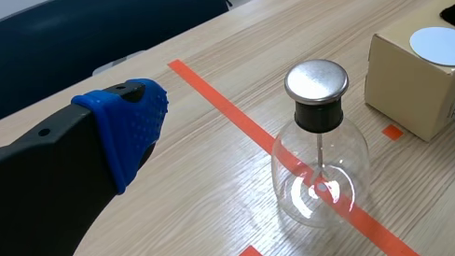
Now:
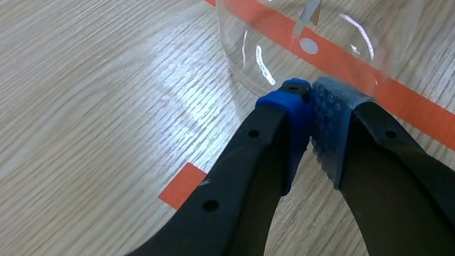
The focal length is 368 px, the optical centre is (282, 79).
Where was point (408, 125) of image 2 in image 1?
[368, 240]
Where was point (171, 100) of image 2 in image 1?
[246, 211]
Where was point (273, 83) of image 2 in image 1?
[299, 208]
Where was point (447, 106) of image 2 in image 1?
[394, 232]
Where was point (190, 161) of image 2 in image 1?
[251, 244]
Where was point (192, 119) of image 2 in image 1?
[255, 222]
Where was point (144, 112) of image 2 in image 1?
[232, 216]
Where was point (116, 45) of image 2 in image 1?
[222, 177]
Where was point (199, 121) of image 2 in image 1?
[258, 224]
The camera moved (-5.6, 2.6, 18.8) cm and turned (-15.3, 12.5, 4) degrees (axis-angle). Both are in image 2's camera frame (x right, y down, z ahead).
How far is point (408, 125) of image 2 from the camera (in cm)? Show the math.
Same point in image 1: (368, 240)
Lens distortion: small
Corrected for the turn = (368, 240) rotated by (15.3, -12.5, -4) degrees = (289, 127)
Parallax in x = 289 - 408 = -119 px
Pixels from centre = 289 - 282 = 7 px
Depth = (focal length × move right - pixels from centre × move ahead) / parallax = (368 × (-5.6) - 7 × 18.8) / (-119) = (-2060.8 - 131.6) / (-119) = -2192.4 / (-119) = 18.4 cm
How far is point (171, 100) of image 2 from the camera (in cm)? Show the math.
Same point in image 1: (246, 211)
Lens distortion: small
Corrected for the turn = (246, 211) rotated by (15.3, -12.5, -4) degrees = (172, 115)
Parallax in y = 115 - 100 = 15 px
Pixels from centre = 115 - 79 = 36 px
Depth = (focal length × move down - pixels from centre × move ahead) / parallax = (368 × 2.6 - 36 × 18.8) / 15 = (956.8 - 676.8) / 15 = 280 / 15 = 18.7 cm
